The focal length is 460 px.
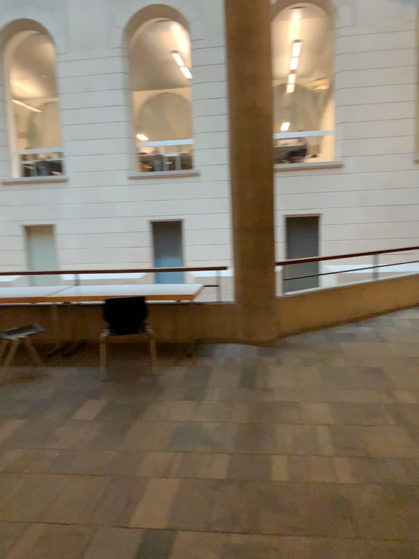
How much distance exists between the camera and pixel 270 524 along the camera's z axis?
7.58 feet

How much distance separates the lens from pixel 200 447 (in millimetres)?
3105

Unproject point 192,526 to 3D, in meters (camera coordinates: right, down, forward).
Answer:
(-0.09, 1.25, 2.33)

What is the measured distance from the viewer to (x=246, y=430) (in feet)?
10.9

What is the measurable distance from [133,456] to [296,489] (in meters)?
1.08

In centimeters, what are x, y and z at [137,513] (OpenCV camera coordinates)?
(-39, 124, 245)

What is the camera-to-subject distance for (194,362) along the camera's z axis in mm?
4938

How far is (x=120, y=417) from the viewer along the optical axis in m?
3.64

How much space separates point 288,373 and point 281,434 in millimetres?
1253

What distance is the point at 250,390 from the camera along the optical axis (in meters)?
4.07

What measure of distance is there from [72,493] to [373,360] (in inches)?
125

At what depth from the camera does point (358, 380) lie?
4168 millimetres

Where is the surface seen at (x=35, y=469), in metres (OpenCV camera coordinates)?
(-1.10, 1.20, 2.91)

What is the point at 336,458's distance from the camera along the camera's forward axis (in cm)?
289

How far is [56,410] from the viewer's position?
3812 millimetres
